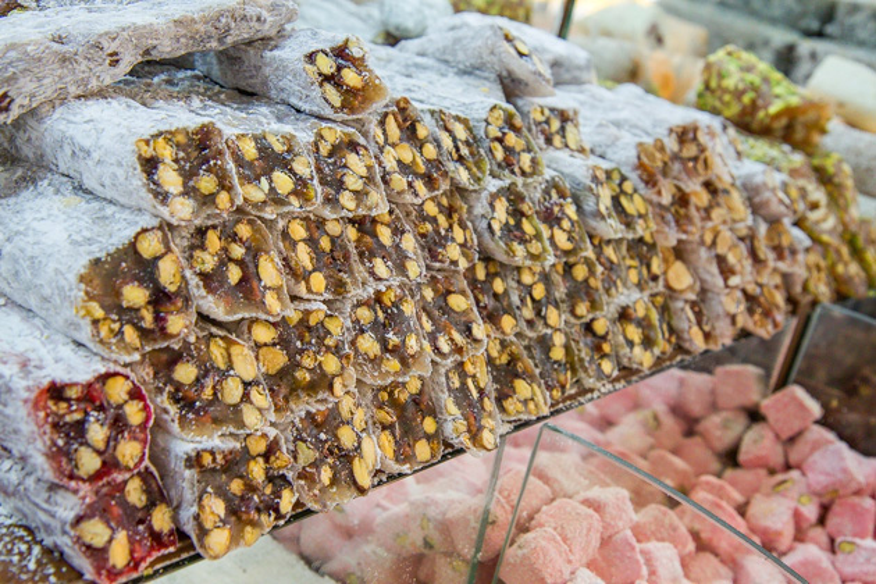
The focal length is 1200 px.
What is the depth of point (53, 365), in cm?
41.5
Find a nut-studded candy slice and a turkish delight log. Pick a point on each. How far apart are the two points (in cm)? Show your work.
Nut-studded candy slice: at (227, 487), depth ≈ 44.5 cm
Turkish delight log: at (302, 73), depth ≈ 50.5 cm
Difference across the image ≈ 16.6 cm
Depth difference = 50.5 − 44.5 = 6.0 cm
Straight-line distance = √(difference across the image² + depth difference²) = √(16.6² + 6.0²) = 17.7 cm
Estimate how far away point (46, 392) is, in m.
0.408
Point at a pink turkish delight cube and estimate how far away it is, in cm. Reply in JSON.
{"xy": [572, 527], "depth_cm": 55.7}
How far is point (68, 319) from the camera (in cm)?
41.9
